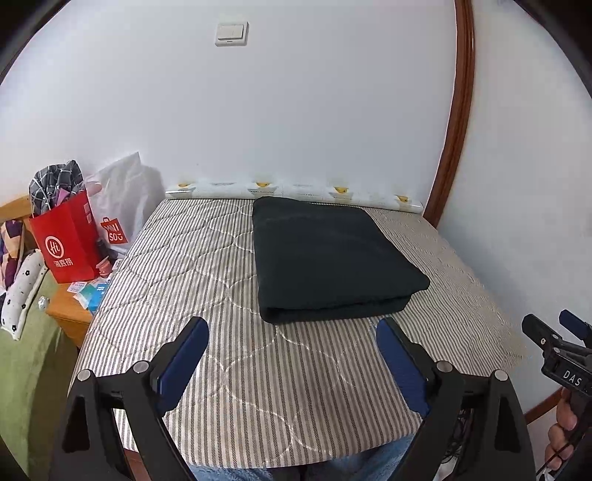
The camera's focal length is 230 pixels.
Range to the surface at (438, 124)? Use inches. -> 22.8 in from the camera.
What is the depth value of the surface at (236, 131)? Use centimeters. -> The surface at (236, 131) sits about 55.8 cm away.
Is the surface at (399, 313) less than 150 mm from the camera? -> No.
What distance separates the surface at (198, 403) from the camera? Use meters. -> The surface at (198, 403) sits about 0.215 m away.
